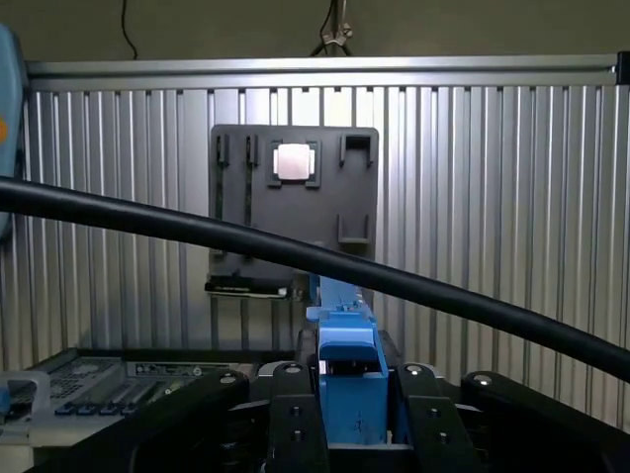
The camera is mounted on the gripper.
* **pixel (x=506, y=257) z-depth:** 19 in.
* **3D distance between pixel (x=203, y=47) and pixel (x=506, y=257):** 49 in.
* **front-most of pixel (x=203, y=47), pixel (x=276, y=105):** Pixel (x=276, y=105).
